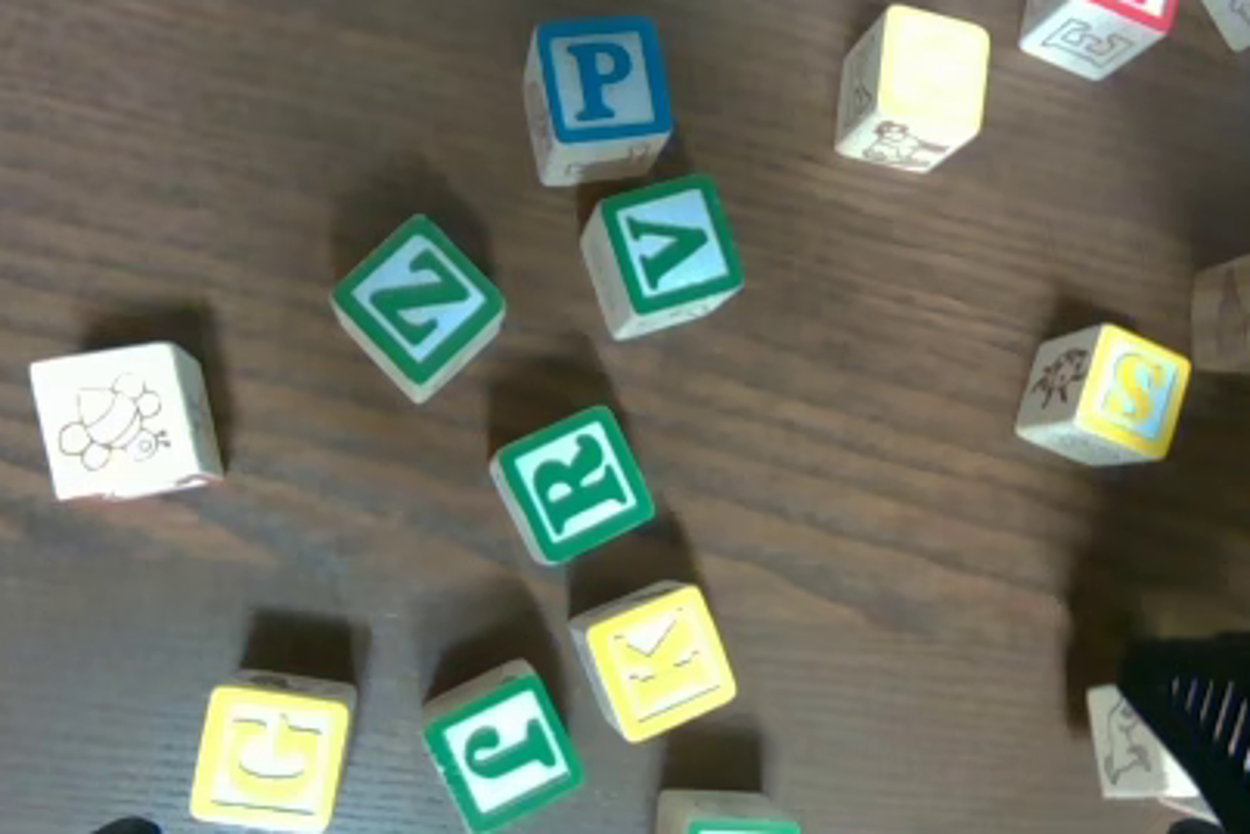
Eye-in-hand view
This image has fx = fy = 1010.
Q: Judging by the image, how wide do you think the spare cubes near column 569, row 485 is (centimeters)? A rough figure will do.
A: 3 cm
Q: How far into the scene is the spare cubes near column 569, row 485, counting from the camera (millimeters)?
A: 240 mm
